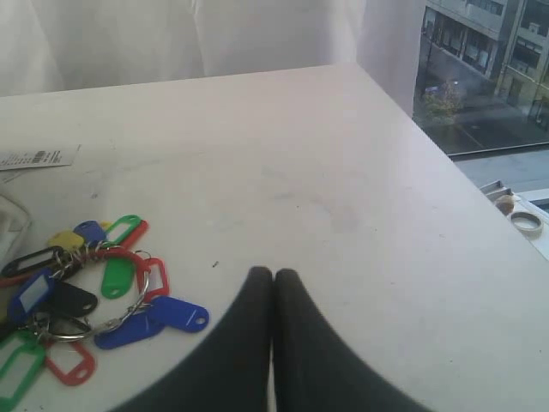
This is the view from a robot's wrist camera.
Which is closer to the camera if you compare the surface at (96, 192) and the surface at (308, 45)? Use a full sentence.
Answer:
Weighing the surface at (96, 192) against the surface at (308, 45) for camera distance, the nearer is the surface at (96, 192).
Work out how far the surface at (35, 263) is from the camera's viewpoint. Answer in millimetres. Use a full sentence.
Answer:
By my estimate, the surface at (35, 263) is 349 mm from the camera.
Give the 3D distance separating the surface at (352, 142) and the surface at (304, 241). Answer in millimetres. Use a full sentence.
Answer:
From the surface at (352, 142) to the surface at (304, 241) it is 185 mm.
